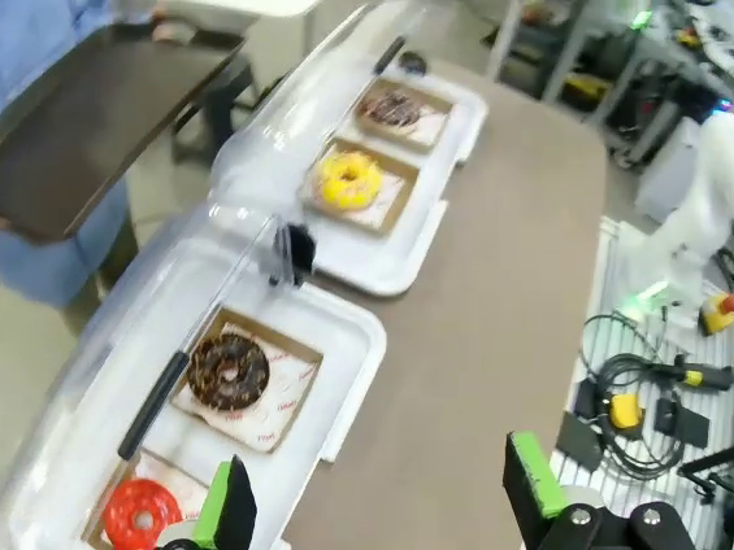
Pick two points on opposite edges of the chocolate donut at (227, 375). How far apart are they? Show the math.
Real size ≈ 8.8 cm
Edges: (216, 409), (240, 337)
Size in the image = √((240 - 216)² + (409 - 337)²) = 76 px
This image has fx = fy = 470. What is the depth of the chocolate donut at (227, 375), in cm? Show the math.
Depth = focal length · real size / size in the image = 470 · 8.8 / 76 = 54.4 cm
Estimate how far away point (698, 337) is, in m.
0.778
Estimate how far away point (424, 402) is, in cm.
54.9
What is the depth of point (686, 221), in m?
0.643
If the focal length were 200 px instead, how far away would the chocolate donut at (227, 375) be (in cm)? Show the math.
Depth = focal length · real size / size in the image = 200 · 8.8 / 76 = 23.2 cm
